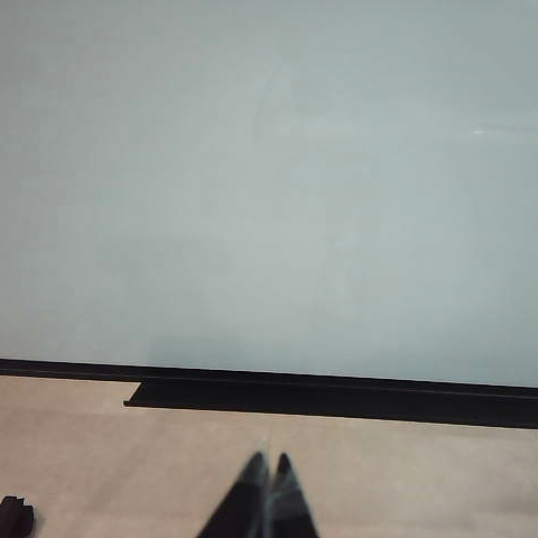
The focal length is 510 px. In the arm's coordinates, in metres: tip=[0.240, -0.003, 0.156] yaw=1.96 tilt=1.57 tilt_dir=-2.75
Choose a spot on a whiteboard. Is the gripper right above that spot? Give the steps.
Whiteboard: at (308, 168)
Spot straight below the gripper: below the image
Error right in the image ~ -0.004 m
Error up in the image ~ 0.441 m
Image right, in the arm's axes = (cos(yaw), sin(yaw)) = (cos(1.96), sin(1.96)) = (-0.379, 0.925)
Image up, in the arm's axes = (-sin(yaw), cos(yaw)) = (-0.925, -0.379)
Move = error right * image right + error up * image up = -0.004 * (-0.379, 0.925) + 0.441 * (-0.925, -0.379) = (-0.406, -0.171) m
Goal = tip + move = (0.240, -0.003) + (-0.406, -0.171) = (-0.166, -0.174) m
Length of the move = sqrt((-0.406)**2 + (-0.171)**2) = 0.441 m
Lined up (within 0.02 m)? 0.441 >= 0.02, so no
